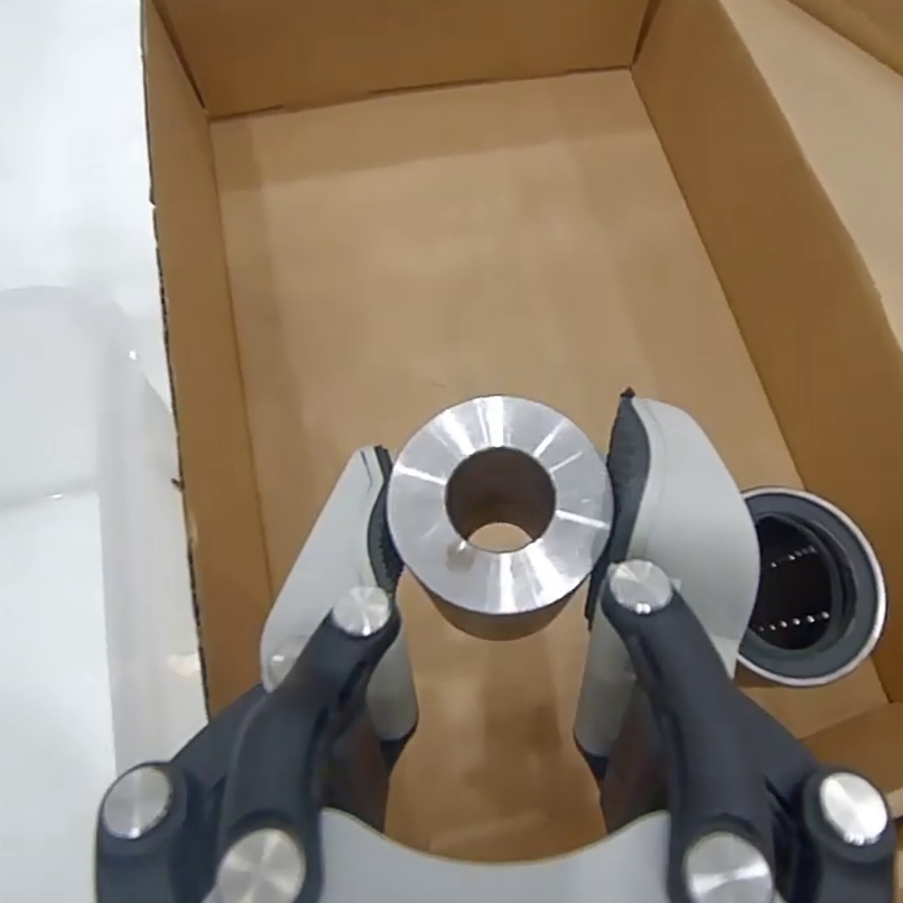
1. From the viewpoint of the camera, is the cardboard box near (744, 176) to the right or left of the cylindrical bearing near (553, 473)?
right
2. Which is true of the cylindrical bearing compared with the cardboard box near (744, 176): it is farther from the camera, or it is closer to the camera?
closer
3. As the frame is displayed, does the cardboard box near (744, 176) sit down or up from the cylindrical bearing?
up
